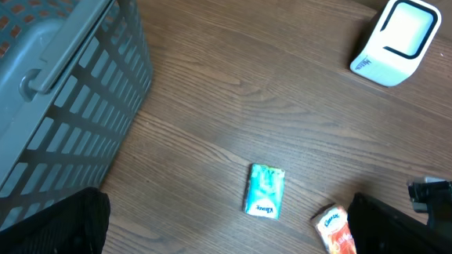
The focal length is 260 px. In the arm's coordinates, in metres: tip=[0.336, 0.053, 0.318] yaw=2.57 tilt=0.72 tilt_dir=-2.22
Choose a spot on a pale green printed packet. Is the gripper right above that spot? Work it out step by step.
Pale green printed packet: pixel (266, 186)
Spot straight below the gripper: (211, 187)
Gap right in the image ~ 0.082 m
Gap up in the image ~ 0.003 m
Image right, in the arm's axes = (cos(yaw), sin(yaw)) = (cos(2.57), sin(2.57)) = (-0.841, 0.541)
Image up, in the arm's axes = (-sin(yaw), cos(yaw)) = (-0.541, -0.841)
Move = gap right * image right + gap up * image up = 0.082 * (-0.841, 0.541) + 0.003 * (-0.541, -0.841) = (-0.071, 0.042) m
Target = tip + move = (0.336, 0.053) + (-0.071, 0.042) = (0.265, 0.095) m
Distance to move = sqrt((-0.071)**2 + 0.042**2) = 0.082 m
Lined up (within 0.02 m)? 0.082 >= 0.02, so no
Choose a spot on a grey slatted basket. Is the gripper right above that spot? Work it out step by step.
Grey slatted basket: pixel (64, 69)
Spot straight below the gripper: (211, 187)
Gap right in the image ~ -0.100 m
Gap up in the image ~ 0.076 m
Image right, in the arm's axes = (cos(yaw), sin(yaw)) = (cos(2.57), sin(2.57)) = (-0.841, 0.541)
Image up, in the arm's axes = (-sin(yaw), cos(yaw)) = (-0.541, -0.841)
Move = gap right * image right + gap up * image up = -0.100 * (-0.841, 0.541) + 0.076 * (-0.541, -0.841) = (0.043, -0.118) m
Target = tip + move = (0.336, 0.053) + (0.043, -0.118) = (0.379, -0.065) m
Distance to move = sqrt(0.043**2 + (-0.118)**2) = 0.126 m
Lined up (within 0.02 m)? 0.126 >= 0.02, so no
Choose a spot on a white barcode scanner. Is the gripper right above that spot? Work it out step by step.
White barcode scanner: pixel (386, 62)
Spot straight below the gripper: (211, 187)
Gap right in the image ~ 0.278 m
Gap up in the image ~ 0.199 m
Image right, in the arm's axes = (cos(yaw), sin(yaw)) = (cos(2.57), sin(2.57)) = (-0.841, 0.541)
Image up, in the arm's axes = (-sin(yaw), cos(yaw)) = (-0.541, -0.841)
Move = gap right * image right + gap up * image up = 0.278 * (-0.841, 0.541) + 0.199 * (-0.541, -0.841) = (-0.341, -0.017) m
Target = tip + move = (0.336, 0.053) + (-0.341, -0.017) = (-0.005, 0.036) m
Distance to move = sqrt((-0.341)**2 + (-0.017)**2) = 0.341 m
Lined up (within 0.02 m)? 0.341 >= 0.02, so no
